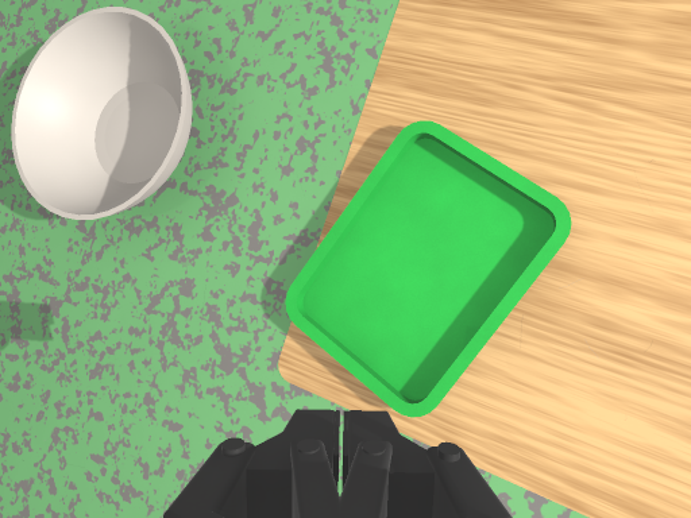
the tray at 425,266 distance from lens (mm): 250
spatial distance the tray at 425,266 to the bowl at 101,115 (mm): 235
viewer distance to the spot at pixel 586,486 (mm): 222
the bowl at 101,115 observed depth (mm): 322
more distant: the spot at pixel 199,229 or the spot at pixel 540,66: spot at pixel 199,229
Distance (the spot at pixel 540,66, the spot at pixel 586,486) (mm): 201
closer to camera (the spot at pixel 634,266 vs the spot at pixel 26,422): spot at pixel 634,266
